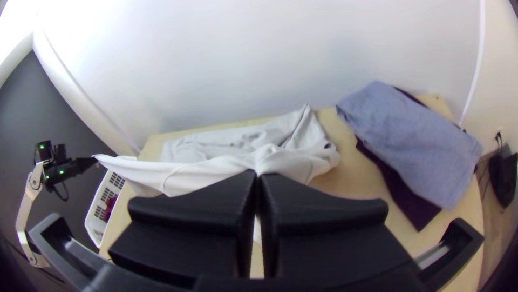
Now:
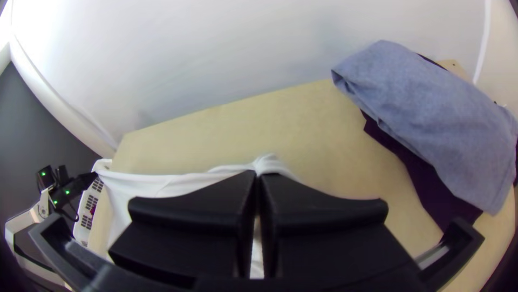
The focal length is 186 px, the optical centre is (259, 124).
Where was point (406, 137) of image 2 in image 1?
[381, 153]
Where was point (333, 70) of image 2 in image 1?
[337, 105]
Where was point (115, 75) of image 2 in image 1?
[150, 82]
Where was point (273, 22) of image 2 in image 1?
[296, 59]
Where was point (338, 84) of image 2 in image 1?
[339, 114]
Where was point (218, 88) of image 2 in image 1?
[245, 105]
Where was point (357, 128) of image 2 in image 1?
[351, 145]
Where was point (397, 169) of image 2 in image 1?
[376, 175]
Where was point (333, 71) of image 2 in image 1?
[336, 105]
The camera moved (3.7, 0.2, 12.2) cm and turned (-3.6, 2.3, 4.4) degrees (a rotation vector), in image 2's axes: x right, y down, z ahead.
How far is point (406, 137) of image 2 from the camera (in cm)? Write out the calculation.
Same point in image 1: (381, 153)
Lens distortion: too large to triangulate
Depth ≈ 16.8 cm
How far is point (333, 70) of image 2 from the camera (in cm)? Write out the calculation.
Same point in image 1: (337, 105)
Lens distortion: too large to triangulate
Depth ≈ 24.2 cm
